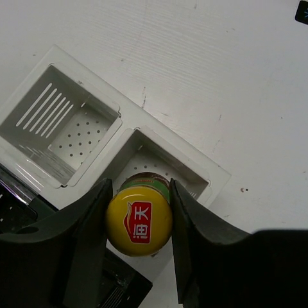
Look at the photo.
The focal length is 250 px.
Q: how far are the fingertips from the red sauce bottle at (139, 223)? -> approx. 0.04 m
